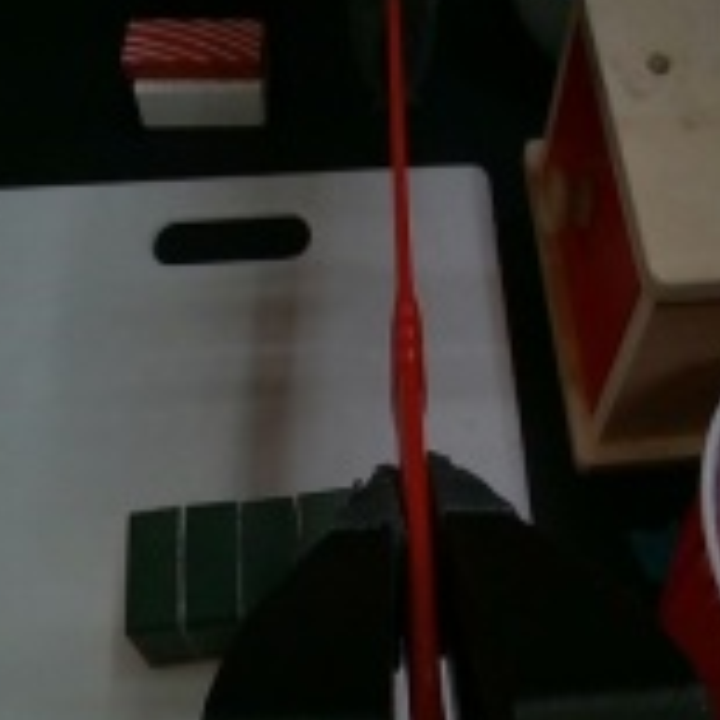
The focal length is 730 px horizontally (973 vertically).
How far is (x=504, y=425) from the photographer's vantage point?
0.329 meters

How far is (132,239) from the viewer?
0.378 m

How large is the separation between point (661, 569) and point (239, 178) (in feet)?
0.829

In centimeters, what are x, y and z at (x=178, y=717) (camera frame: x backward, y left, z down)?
(-28.2, 7.2, 10.6)

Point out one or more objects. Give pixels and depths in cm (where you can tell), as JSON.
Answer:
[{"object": "roll", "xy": [257, 564], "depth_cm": 27.1}, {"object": "knife", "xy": [411, 332]}, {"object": "red-and-white toy", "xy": [192, 62], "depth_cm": 38.4}]

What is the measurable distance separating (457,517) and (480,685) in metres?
0.032

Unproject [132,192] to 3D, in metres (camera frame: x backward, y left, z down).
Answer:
(-0.390, 0.120, -0.066)

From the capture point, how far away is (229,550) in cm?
27.4

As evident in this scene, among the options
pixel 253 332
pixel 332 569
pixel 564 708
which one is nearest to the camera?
pixel 564 708

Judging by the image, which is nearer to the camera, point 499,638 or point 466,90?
point 499,638

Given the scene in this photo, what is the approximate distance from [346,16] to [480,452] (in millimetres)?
227

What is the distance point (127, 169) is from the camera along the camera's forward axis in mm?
396

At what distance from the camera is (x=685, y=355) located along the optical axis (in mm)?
253

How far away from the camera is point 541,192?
354mm

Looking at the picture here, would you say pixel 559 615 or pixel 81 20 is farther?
pixel 81 20

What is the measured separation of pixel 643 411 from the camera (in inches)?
10.95

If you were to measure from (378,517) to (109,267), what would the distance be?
0.956ft

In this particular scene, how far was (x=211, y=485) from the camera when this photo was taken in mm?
322
